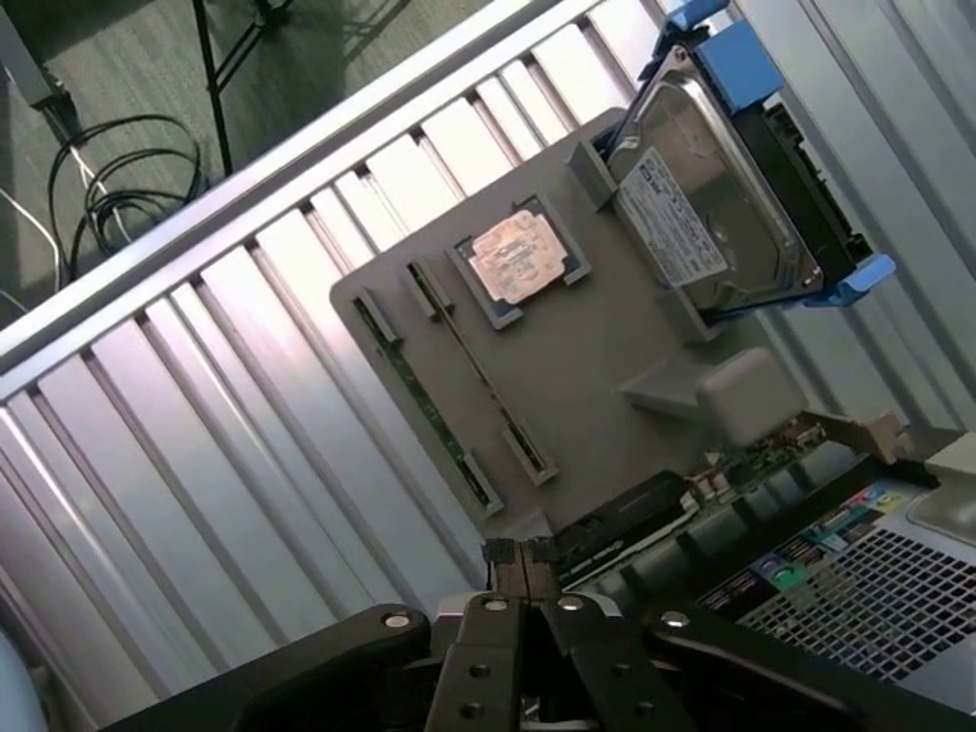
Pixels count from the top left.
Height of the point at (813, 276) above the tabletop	150 mm
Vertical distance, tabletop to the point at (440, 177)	0 mm
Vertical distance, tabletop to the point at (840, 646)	109 mm
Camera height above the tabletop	360 mm
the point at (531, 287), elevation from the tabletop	22 mm
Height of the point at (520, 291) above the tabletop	22 mm
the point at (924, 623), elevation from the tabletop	125 mm
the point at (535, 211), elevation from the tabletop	17 mm
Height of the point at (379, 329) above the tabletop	28 mm
